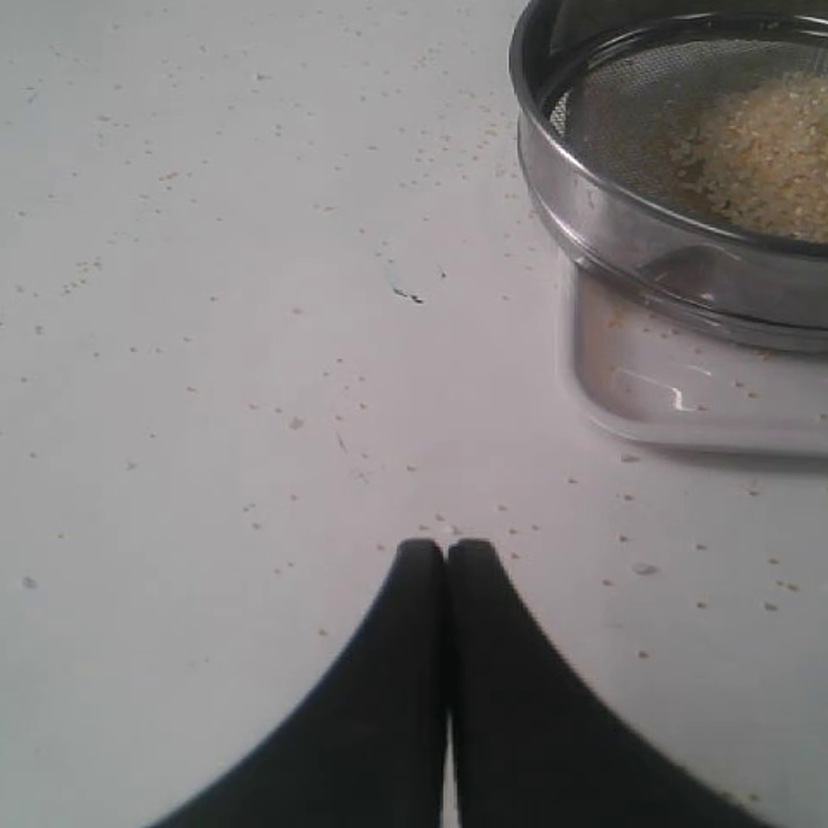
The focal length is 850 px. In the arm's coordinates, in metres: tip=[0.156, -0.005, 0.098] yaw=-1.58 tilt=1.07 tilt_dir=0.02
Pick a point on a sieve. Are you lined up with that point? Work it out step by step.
Sieve: pixel (613, 76)
Where the gripper would land if it went straight down: (460, 815)
Gap right in the image: about 0.072 m
Gap up in the image: about 0.289 m
Image right, in the arm's axes = (cos(yaw), sin(yaw)) = (cos(-1.58), sin(-1.58)) = (-0.009, -1.000)
Image up, in the arm's axes = (-sin(yaw), cos(yaw)) = (1.000, -0.009)
Move = gap right * image right + gap up * image up = 0.072 * (-0.009, -1.000) + 0.289 * (1.000, -0.009) = (0.288, -0.075) m
Target = tip + move = (0.156, -0.005) + (0.288, -0.075) = (0.444, -0.080) m
Distance to move = sqrt(0.288^2 + (-0.075)^2) = 0.298 m
Lined up (within 0.02 m)? 0.298 >= 0.02, so no
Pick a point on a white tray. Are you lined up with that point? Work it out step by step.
White tray: pixel (659, 383)
Where the gripper would land if it went straight down: (460, 815)
Gap right in the image: about 0.069 m
Gap up in the image: about 0.129 m
Image right, in the arm's axes = (cos(yaw), sin(yaw)) = (cos(-1.58), sin(-1.58)) = (-0.009, -1.000)
Image up, in the arm's axes = (-sin(yaw), cos(yaw)) = (1.000, -0.009)
Move = gap right * image right + gap up * image up = 0.069 * (-0.009, -1.000) + 0.129 * (1.000, -0.009) = (0.128, -0.070) m
Target = tip + move = (0.156, -0.005) + (0.128, -0.070) = (0.284, -0.075) m
Distance to move = sqrt(0.128^2 + (-0.070)^2) = 0.146 m
Lined up (within 0.02 m)? 0.146 >= 0.02, so no
